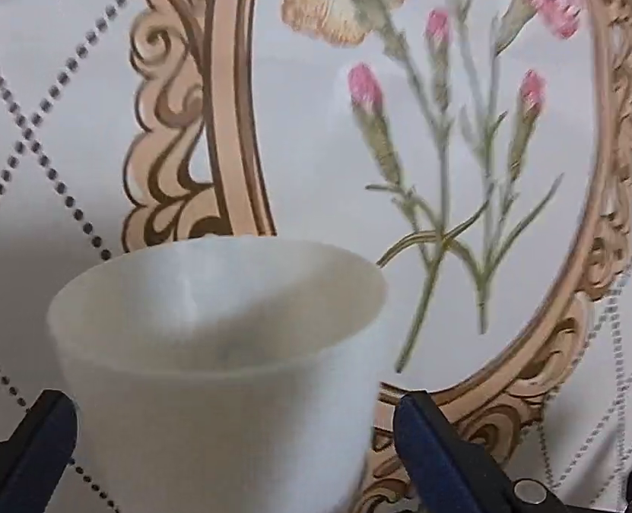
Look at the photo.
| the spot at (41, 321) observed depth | 0.132m. |
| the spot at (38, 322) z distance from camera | 0.132m. |
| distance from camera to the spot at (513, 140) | 0.178m. |
